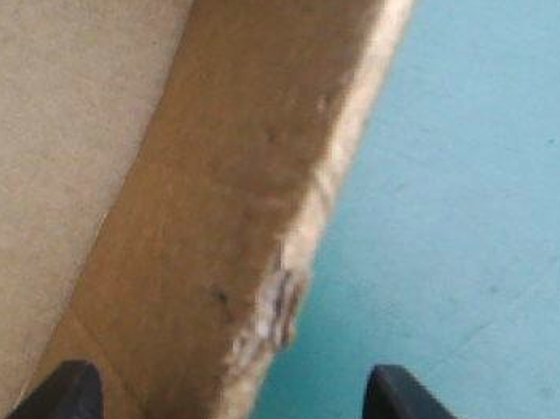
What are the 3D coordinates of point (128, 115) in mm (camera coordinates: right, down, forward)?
(-37, -23, 191)

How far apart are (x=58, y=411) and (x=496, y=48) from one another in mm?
147

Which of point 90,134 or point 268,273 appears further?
point 90,134

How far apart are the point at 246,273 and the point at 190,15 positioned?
10.4cm

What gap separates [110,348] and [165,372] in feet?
0.104

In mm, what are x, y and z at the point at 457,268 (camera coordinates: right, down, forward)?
(43, 14, 197)

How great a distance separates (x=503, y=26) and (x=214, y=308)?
0.127m

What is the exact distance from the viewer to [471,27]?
20.2 cm

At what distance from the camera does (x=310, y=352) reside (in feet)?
0.640

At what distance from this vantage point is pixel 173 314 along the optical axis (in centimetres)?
12.3

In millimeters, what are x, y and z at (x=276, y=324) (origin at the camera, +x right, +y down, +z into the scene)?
(0, 15, 100)

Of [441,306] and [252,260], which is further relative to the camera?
[441,306]

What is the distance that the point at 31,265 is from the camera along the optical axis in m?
0.188

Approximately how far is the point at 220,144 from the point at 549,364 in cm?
10.8

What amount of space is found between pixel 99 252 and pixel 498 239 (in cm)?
9.7

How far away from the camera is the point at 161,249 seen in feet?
0.462

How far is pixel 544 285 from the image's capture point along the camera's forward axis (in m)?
0.197

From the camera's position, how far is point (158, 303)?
0.131m

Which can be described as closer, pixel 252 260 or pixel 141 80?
pixel 252 260

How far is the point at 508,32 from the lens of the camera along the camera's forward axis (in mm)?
202

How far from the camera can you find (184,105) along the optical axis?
6.55 inches
